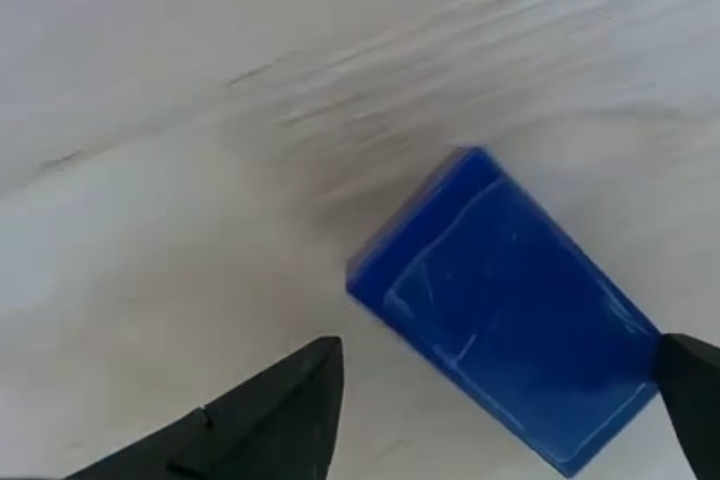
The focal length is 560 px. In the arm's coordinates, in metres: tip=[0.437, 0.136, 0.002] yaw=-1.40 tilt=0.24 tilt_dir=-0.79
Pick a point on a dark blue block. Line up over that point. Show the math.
Dark blue block: at (503, 327)
Spot straight below the gripper: (498, 353)
Error right in the image ≈ -0.001 m
Error up in the image ≈ 0.009 m
Image right, in the arm's axes = (cos(yaw), sin(yaw)) = (cos(-1.40), sin(-1.40)) = (0.170, -0.985)
Image up, in the arm's axes = (-sin(yaw), cos(yaw)) = (0.985, 0.170)
Move = error right × image right + error up × image up = -0.001 × (0.170, -0.985) + 0.009 × (0.985, 0.170) = (0.009, 0.003) m
New position = tip + move = (0.437, 0.136) + (0.009, 0.003) = (0.446, 0.139) m
Distance to move = √(0.009² + 0.003²) = 0.009 m
Already lined up (within 0.02 m)? 0.009 < 0.02, so yes
